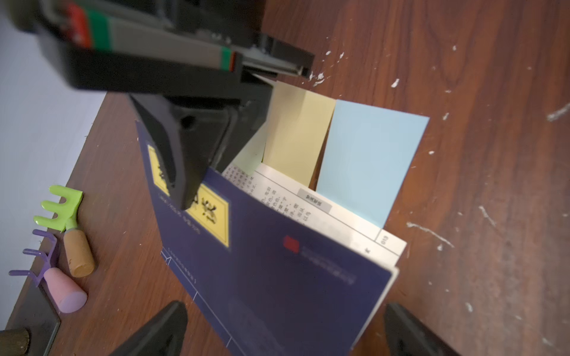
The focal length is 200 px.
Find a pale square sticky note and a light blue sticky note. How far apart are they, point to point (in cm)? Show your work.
Pale square sticky note: at (295, 137), depth ≈ 17.0 cm
Light blue sticky note: at (375, 136), depth ≈ 15.0 cm
Offset across the image ≈ 5.9 cm
Depth offset = 17.0 - 15.0 = 2.0 cm
Distance = sqrt(offset across the image^2 + depth offset^2) = sqrt(5.9^2 + 2.0^2) = 6.2 cm
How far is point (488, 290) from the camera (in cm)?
10.5
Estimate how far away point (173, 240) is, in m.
0.156
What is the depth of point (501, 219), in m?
0.110
